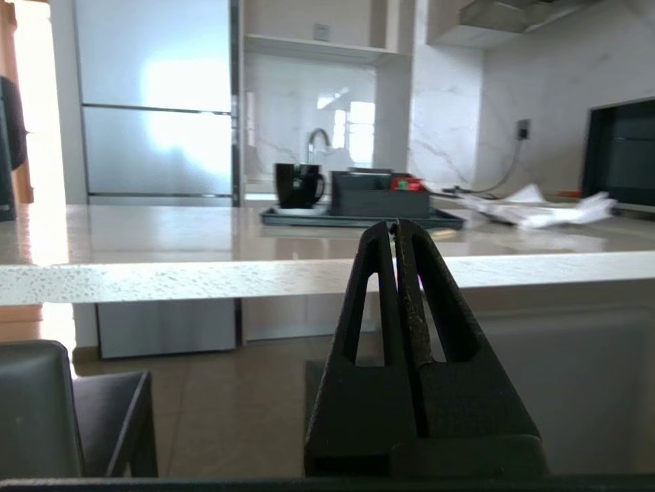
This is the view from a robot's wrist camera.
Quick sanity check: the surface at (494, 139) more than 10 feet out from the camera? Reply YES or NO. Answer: NO.
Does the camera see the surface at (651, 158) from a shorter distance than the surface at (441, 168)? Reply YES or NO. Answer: YES.
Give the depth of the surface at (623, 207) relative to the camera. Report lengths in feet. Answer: 3.4
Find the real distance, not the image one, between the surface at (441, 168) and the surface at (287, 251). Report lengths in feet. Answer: 6.6
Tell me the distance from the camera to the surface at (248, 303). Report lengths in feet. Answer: 7.8
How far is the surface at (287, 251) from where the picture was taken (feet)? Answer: 1.7
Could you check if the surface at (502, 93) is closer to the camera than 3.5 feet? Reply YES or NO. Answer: NO.
